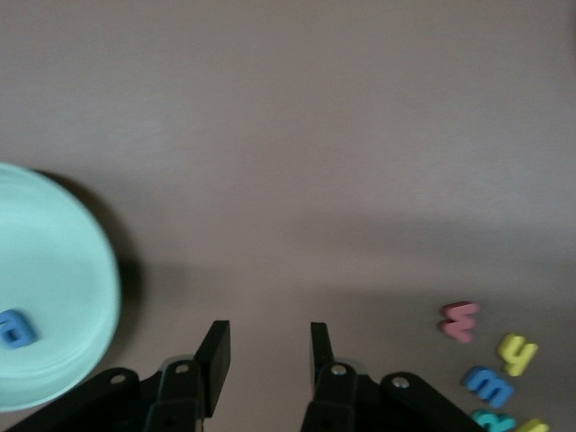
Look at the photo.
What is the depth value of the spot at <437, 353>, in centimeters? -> 31.0 centimeters
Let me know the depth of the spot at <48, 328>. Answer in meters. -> 0.294 meters
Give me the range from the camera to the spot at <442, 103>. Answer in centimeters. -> 29.0 centimeters
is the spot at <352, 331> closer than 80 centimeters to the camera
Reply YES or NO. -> YES
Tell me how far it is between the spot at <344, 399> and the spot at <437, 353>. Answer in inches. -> 9.9 inches
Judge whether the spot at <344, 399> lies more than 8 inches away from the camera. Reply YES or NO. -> NO
